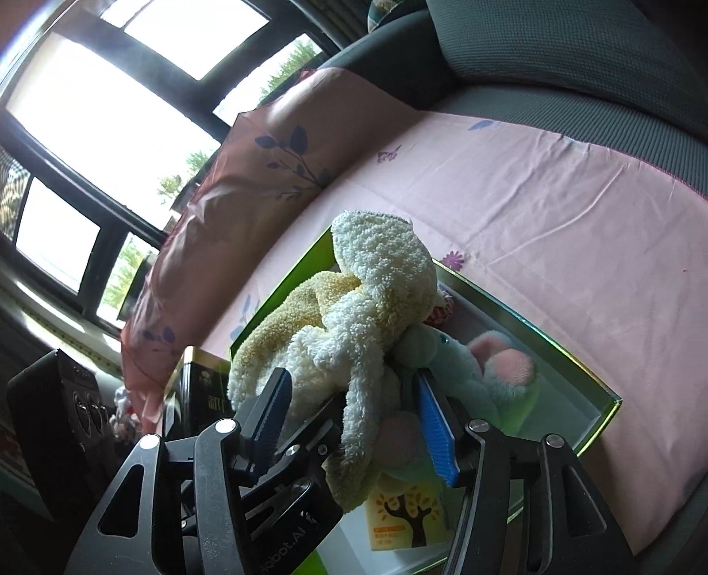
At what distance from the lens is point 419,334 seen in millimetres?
128

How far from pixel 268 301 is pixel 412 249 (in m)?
0.188

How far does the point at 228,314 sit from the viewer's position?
0.535 metres

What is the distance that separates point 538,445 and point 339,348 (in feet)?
0.283

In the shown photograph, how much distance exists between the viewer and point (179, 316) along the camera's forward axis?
587 mm

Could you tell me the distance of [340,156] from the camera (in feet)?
1.610

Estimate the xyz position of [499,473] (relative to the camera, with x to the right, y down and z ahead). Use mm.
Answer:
(38, 44, 53)

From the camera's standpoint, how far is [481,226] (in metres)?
0.241

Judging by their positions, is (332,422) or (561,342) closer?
(332,422)

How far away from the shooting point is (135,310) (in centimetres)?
63.0

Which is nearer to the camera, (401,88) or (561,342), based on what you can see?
(561,342)

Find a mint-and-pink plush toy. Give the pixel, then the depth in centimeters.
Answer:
(490, 371), 11.9 centimeters

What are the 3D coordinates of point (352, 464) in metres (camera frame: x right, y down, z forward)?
(0.001, 0.066, 0.097)

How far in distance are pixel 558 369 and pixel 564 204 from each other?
18.1 cm

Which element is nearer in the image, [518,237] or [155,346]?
[518,237]

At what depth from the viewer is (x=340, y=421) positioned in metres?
0.112

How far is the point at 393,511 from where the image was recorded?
0.134 metres

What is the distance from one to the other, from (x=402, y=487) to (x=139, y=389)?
86.8cm
